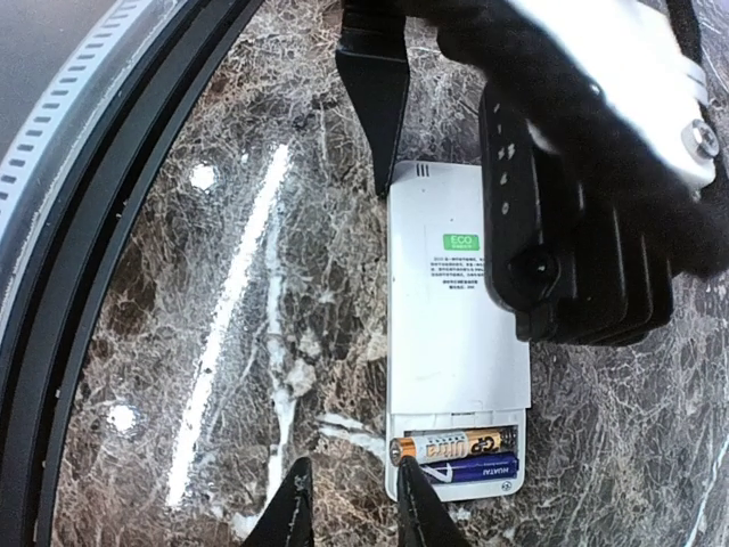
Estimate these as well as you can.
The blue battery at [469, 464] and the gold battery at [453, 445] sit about 0.4 inches from each other.
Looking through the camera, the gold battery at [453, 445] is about 5.1 inches away.
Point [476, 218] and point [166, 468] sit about 6.4 inches from each other.
